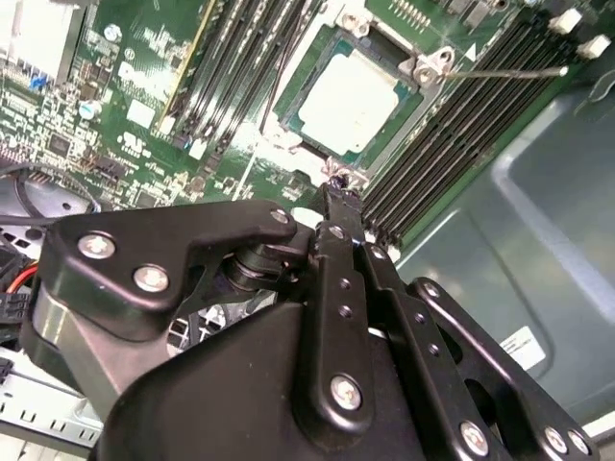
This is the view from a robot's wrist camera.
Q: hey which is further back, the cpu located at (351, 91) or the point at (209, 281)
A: cpu located at (351, 91)
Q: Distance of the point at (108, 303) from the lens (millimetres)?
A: 64
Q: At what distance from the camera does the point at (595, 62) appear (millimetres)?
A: 189
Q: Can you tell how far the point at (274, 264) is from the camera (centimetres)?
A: 11.2
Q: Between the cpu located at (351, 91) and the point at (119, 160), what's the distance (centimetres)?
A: 14.5
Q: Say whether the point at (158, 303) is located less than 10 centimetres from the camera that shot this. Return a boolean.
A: True
